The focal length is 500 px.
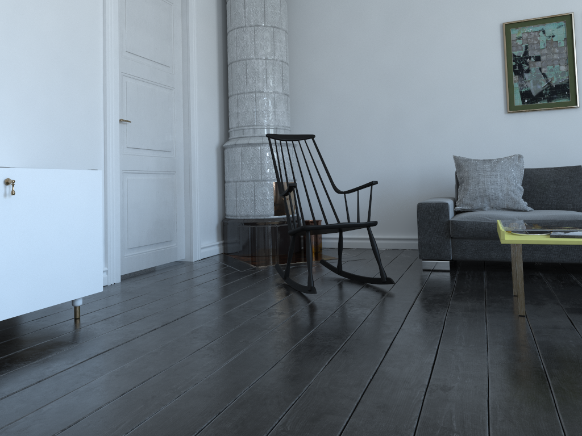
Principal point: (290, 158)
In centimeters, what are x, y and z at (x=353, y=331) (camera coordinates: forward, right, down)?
(213, 27, 74)

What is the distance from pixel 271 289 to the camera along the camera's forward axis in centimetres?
303

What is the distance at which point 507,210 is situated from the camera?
12.4 ft

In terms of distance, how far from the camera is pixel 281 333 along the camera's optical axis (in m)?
2.12

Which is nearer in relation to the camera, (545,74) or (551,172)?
(551,172)

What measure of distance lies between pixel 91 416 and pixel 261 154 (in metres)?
3.28

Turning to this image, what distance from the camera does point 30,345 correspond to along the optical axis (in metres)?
2.05

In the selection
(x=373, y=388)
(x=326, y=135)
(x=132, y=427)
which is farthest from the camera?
(x=326, y=135)

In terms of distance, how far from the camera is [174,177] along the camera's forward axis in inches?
167

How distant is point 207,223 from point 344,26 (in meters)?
2.36

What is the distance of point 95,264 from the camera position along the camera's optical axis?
2482 millimetres

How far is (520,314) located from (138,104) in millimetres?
2921

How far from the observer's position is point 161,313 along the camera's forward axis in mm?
2527

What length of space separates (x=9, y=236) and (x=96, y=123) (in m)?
1.40

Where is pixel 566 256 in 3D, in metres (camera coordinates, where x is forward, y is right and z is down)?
(3.21, 1.77, 0.63)

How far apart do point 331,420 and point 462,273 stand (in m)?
2.30

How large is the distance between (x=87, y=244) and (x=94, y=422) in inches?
47.9

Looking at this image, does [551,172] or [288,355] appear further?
[551,172]

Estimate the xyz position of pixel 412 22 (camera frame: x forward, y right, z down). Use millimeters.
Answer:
(4772, 1157, -1293)

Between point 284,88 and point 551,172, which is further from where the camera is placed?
point 284,88

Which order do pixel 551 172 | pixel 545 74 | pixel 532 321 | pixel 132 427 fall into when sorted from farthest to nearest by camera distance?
pixel 545 74, pixel 551 172, pixel 532 321, pixel 132 427

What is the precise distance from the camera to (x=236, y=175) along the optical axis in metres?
4.63

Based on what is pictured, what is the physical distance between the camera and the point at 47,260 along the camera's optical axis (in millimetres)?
2213
